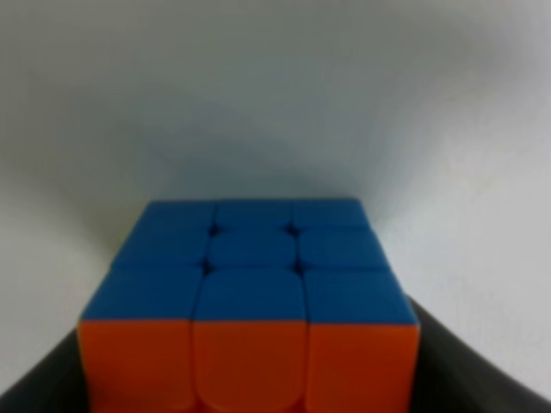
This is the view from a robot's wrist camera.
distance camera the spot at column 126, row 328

0.091 meters.

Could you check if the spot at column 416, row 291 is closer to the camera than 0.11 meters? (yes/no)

No.

